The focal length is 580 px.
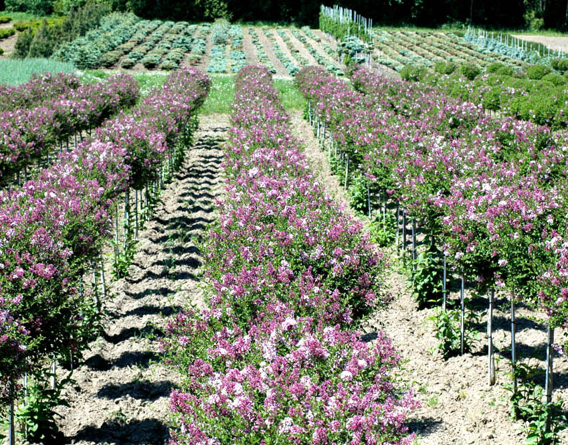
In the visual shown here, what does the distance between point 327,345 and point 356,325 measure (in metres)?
2.17

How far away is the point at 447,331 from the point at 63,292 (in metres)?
5.85

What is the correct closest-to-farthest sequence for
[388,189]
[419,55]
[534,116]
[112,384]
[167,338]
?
[167,338]
[112,384]
[388,189]
[534,116]
[419,55]

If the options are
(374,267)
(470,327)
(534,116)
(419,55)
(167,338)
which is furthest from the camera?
(419,55)

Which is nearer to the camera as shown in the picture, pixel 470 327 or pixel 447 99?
pixel 470 327

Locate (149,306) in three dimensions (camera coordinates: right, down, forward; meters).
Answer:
(-2.57, 1.60, 11.16)

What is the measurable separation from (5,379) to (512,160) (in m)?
10.4

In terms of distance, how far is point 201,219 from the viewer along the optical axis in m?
16.0

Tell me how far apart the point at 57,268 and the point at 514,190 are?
6218 mm

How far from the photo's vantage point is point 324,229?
750cm

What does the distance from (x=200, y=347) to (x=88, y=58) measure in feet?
155

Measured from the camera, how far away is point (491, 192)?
833 centimetres

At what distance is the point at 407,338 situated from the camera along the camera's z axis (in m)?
10.1

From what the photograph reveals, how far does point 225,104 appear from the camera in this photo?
34.1 m

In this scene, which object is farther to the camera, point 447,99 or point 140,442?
point 447,99

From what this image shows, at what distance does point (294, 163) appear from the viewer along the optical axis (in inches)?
420

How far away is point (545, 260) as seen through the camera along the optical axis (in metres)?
7.01

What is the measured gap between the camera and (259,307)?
6.22 metres

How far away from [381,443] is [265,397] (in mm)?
1003

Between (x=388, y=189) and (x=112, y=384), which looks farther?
(x=388, y=189)

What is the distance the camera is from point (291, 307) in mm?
6055

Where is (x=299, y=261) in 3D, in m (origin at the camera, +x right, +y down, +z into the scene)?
(0.19, 0.48, 7.27)

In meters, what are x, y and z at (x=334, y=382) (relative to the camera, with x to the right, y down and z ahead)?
(0.41, 1.32, 4.82)
